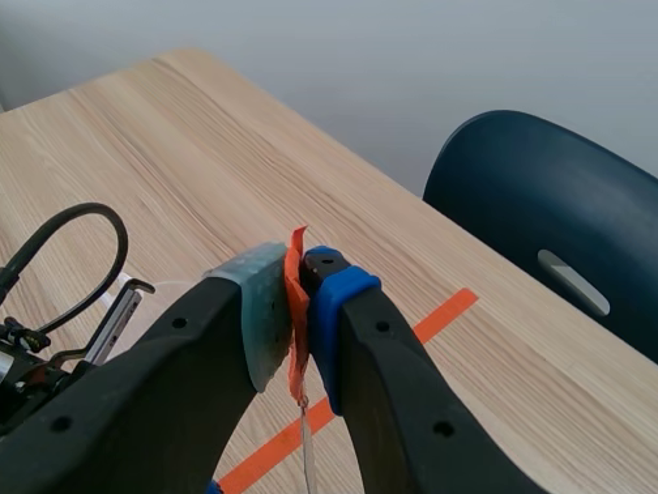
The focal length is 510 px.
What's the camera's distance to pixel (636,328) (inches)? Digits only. 20.8
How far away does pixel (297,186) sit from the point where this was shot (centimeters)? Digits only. 65.0
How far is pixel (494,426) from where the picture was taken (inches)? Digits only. 17.1
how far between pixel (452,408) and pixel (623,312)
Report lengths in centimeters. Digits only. 56.0
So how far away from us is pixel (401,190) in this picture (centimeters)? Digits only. 64.0
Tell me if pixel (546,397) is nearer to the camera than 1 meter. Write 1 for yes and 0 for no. 1
